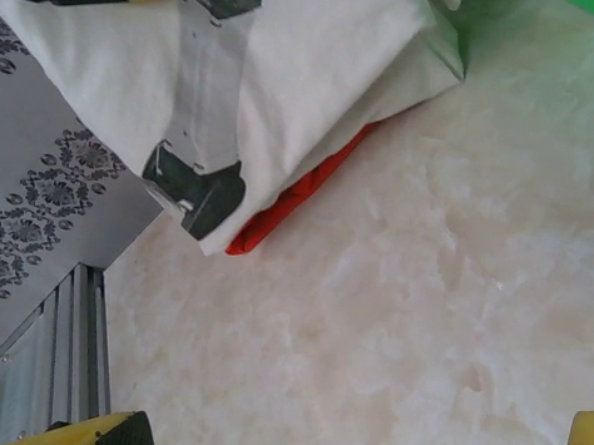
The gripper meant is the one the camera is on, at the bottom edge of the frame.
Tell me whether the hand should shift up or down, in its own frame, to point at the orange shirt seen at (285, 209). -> Move down.
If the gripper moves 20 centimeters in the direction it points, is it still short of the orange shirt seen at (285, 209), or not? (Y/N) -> Y
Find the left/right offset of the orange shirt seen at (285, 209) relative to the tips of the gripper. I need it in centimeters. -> From here, 5.5 centimeters to the left.
